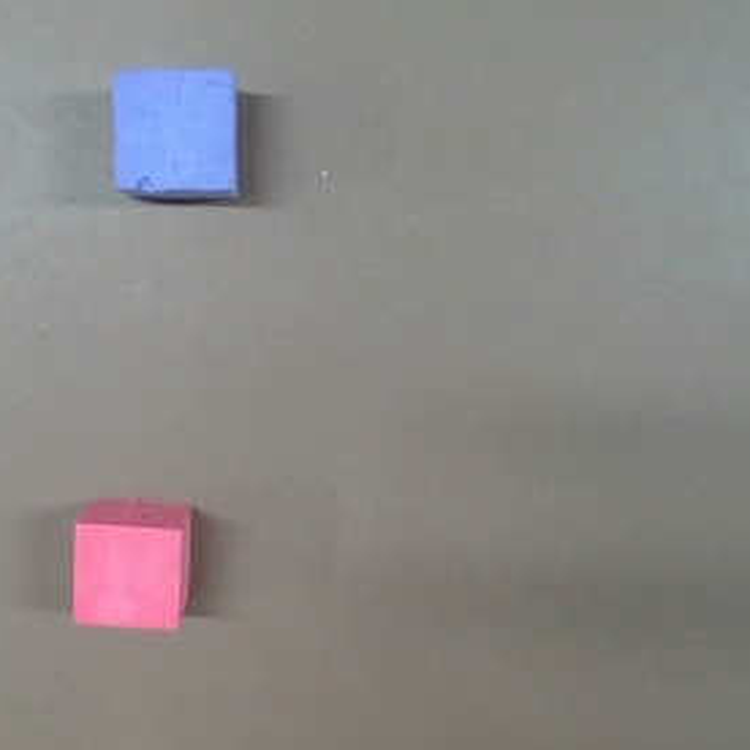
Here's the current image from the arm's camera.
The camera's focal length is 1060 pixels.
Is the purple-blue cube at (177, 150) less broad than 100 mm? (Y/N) Y
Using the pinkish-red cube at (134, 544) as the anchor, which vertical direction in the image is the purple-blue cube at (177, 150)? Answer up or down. Up
